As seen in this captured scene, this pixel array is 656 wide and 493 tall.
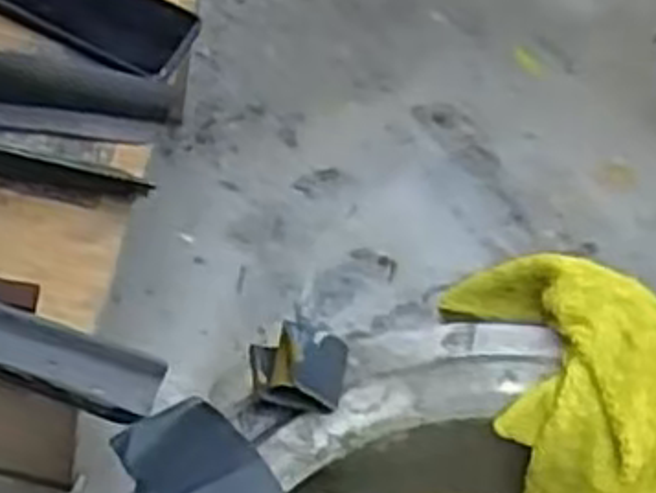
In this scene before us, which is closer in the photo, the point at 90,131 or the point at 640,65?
the point at 90,131

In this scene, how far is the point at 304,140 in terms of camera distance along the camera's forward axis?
1150mm

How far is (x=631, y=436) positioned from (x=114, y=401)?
1.064ft

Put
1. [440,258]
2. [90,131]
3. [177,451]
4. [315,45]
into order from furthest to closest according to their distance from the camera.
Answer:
[315,45] → [440,258] → [90,131] → [177,451]

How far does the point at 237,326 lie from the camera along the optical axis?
3.314 ft

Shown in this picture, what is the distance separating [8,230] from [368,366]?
0.893 feet

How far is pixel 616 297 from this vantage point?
788mm

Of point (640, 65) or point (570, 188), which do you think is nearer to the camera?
point (570, 188)

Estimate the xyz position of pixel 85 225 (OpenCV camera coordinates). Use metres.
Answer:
(-0.174, -0.016, 0.826)

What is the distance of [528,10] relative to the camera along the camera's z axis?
131.9 centimetres

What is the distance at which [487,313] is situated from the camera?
2.843ft

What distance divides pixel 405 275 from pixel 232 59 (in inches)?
11.72

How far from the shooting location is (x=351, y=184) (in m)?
1.140

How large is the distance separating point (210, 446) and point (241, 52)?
0.610 metres

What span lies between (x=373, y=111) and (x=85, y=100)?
0.369 metres

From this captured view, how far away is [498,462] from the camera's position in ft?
2.847

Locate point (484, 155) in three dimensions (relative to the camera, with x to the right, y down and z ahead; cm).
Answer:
(15.1, -8.8, 118.3)

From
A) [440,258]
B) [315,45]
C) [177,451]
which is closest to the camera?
[177,451]

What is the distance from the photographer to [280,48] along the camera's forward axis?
4.014 feet

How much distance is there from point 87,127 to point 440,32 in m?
0.510

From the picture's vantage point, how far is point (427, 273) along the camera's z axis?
3.637ft

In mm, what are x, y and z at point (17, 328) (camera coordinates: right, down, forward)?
(-205, 54, 753)
